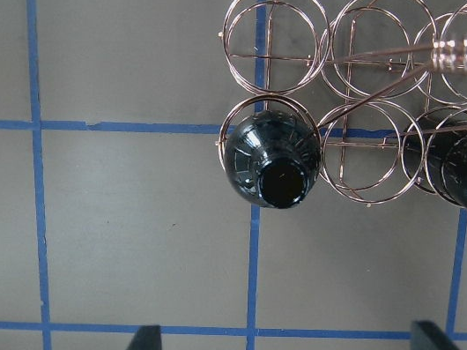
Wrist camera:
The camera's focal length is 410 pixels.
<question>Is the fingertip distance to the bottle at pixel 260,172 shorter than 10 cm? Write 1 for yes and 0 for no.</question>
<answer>1</answer>
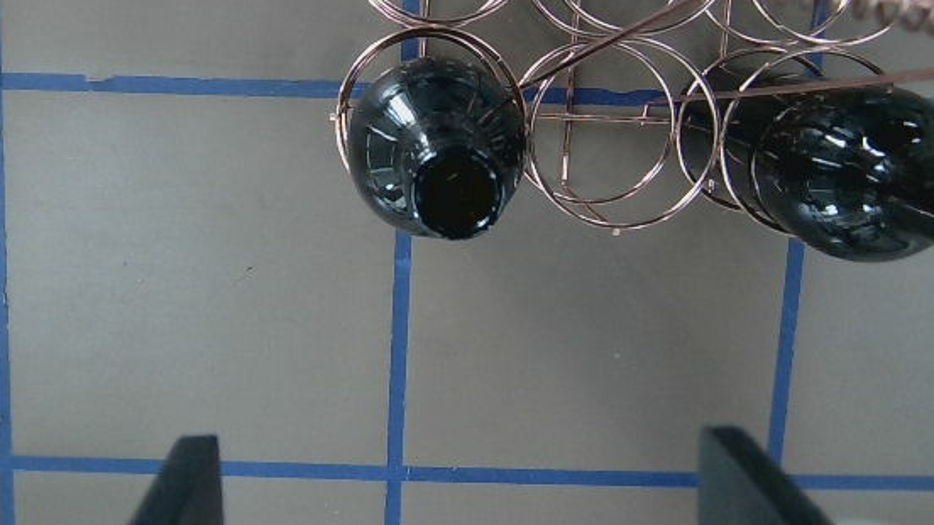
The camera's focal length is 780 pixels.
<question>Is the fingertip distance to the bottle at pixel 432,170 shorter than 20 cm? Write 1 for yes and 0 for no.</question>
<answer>1</answer>
